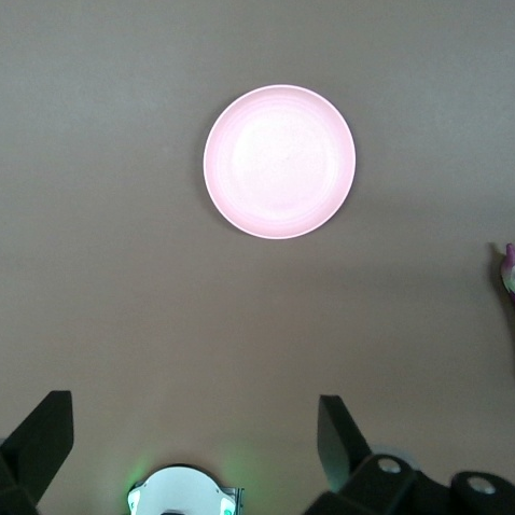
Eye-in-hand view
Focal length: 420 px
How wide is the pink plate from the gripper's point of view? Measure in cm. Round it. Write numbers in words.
twenty centimetres
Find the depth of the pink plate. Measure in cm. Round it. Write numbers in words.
fifty-six centimetres
